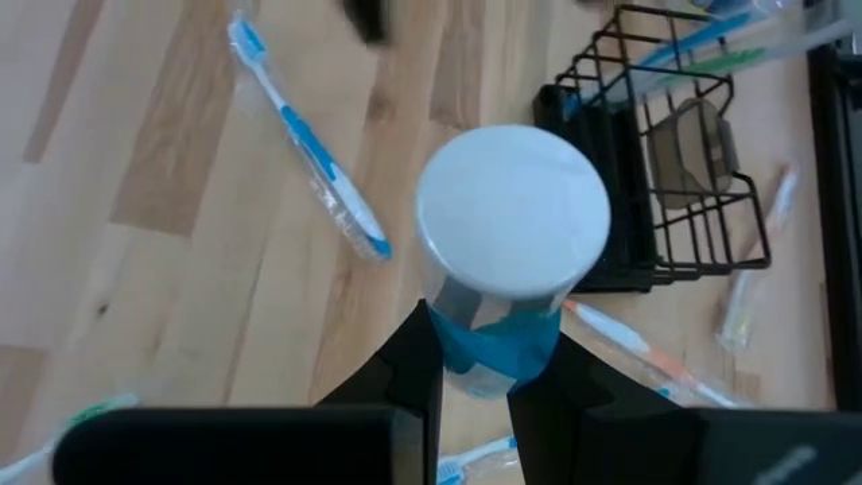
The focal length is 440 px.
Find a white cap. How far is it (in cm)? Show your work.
Location: (513, 208)
Opposite edges: (416, 212), (609, 212)
Apparent span = 609 - 416 = 193 px
Physical span ≈ 2.4 cm
Distance = focal length · physical span / apparent span = 440 · 2.4 / 193 = 5.5 cm
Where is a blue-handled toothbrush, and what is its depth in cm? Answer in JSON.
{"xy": [352, 213], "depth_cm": 27.9}
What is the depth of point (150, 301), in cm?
24.9
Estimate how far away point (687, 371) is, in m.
0.31
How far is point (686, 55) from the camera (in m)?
0.25
